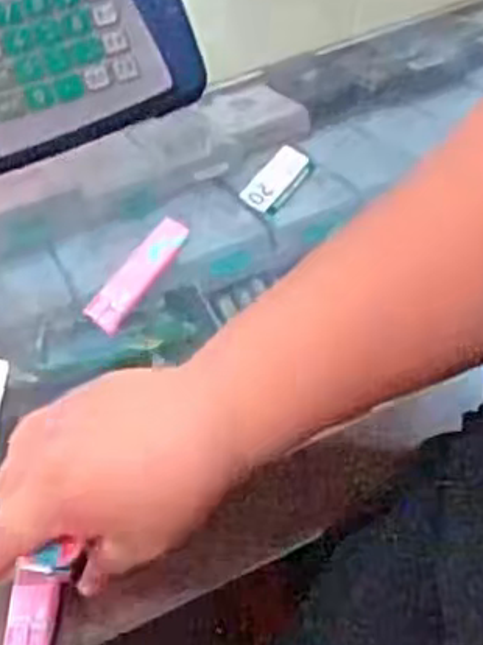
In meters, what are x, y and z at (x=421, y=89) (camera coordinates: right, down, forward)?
(0.199, -0.257, 0.994)

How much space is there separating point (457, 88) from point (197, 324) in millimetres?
433

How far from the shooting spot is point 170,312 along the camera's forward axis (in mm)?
793

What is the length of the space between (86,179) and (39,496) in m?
0.512

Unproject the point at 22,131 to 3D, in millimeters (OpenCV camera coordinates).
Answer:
(-140, -123, 587)

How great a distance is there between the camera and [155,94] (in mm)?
600

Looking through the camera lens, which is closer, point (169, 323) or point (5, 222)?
point (169, 323)

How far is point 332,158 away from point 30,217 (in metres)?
0.301

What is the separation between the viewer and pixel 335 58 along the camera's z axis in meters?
1.075

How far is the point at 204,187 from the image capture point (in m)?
0.918

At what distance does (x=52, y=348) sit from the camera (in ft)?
2.387

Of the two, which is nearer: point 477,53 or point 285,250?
point 285,250

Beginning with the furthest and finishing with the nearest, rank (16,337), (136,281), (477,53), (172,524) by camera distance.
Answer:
(477,53)
(16,337)
(136,281)
(172,524)

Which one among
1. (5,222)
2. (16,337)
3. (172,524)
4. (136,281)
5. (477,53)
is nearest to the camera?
(172,524)

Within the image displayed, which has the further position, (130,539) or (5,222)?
(5,222)

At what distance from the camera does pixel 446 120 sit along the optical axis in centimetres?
95.4

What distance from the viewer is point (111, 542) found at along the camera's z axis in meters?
0.453

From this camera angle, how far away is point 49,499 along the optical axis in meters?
0.436

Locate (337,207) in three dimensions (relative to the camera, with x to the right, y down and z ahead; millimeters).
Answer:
(86, -103, 820)

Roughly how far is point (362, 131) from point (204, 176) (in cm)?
17.9

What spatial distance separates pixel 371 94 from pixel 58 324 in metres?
0.464

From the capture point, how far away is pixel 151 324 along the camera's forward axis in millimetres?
785

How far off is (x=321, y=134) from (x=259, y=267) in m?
0.215
